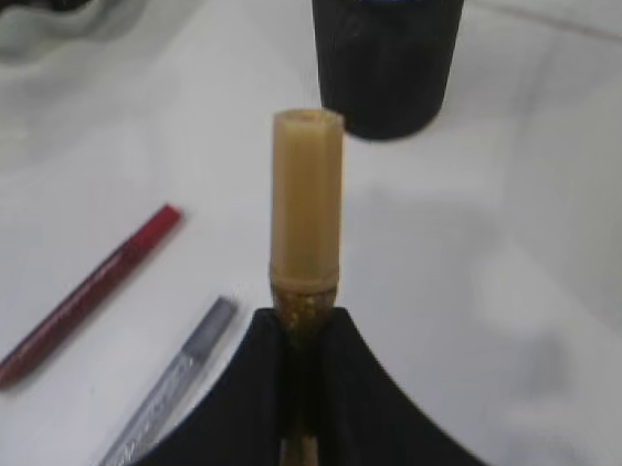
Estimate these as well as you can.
The depth of the holder at 389,59 is 27.1 centimeters.
The depth of the gold stick at 308,198 is 9.9 centimeters.
The depth of the spot at 278,311 is 10.9 centimeters.
